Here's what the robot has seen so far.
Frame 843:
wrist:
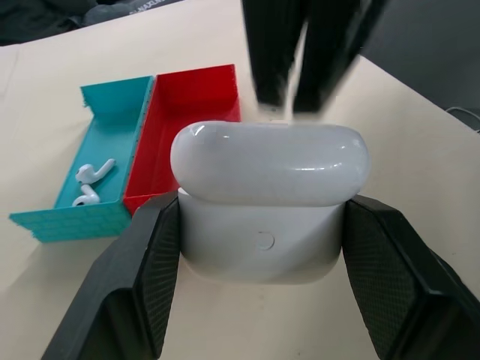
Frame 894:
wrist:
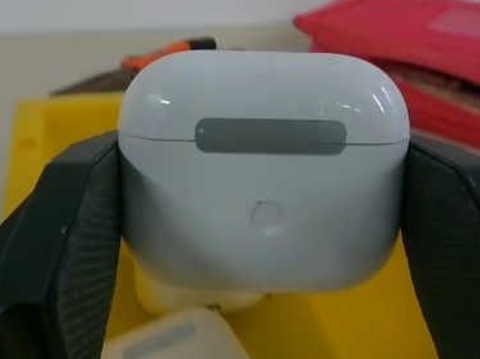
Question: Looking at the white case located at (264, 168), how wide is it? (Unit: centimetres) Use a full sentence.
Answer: The breadth of the white case located at (264, 168) is about 4.9 centimetres.

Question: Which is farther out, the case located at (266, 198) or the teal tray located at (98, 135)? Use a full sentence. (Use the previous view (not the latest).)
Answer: Of the case located at (266, 198) and the teal tray located at (98, 135), the more remote from the camera is the teal tray.

